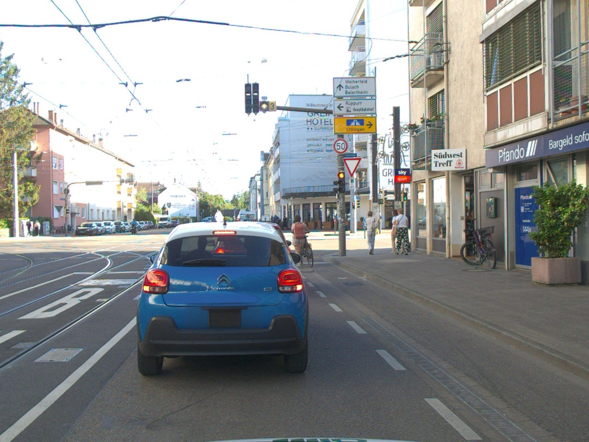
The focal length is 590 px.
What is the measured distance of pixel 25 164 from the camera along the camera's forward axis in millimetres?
60451

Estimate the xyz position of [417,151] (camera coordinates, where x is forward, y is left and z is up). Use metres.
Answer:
(20.67, -4.27, 2.31)

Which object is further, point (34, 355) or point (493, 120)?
point (493, 120)

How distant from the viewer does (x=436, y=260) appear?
18187 mm

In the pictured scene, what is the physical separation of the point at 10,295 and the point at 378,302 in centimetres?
744

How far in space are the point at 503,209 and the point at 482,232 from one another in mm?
793

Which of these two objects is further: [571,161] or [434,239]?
[434,239]

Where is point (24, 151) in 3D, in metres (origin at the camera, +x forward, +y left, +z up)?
(59.50, 27.14, 6.61)

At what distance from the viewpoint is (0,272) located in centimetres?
1757

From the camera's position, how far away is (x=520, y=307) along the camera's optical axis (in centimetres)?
911

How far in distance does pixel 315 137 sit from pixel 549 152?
6292cm

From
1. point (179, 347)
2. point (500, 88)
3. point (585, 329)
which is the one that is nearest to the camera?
point (179, 347)

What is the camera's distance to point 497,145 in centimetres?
1441

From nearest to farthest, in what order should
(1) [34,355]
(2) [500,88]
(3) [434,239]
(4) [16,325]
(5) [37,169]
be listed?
(1) [34,355], (4) [16,325], (2) [500,88], (3) [434,239], (5) [37,169]

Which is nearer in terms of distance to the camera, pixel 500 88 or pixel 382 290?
pixel 382 290

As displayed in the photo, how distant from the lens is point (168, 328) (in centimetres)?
544

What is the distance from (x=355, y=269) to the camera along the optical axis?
1747 centimetres

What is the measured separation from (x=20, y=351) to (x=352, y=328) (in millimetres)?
4375

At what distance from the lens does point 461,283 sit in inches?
496

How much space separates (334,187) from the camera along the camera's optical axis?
2935 inches

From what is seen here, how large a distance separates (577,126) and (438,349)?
19.8ft

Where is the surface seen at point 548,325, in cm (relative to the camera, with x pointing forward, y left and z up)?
(780, -332, -130)

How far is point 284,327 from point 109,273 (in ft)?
40.8
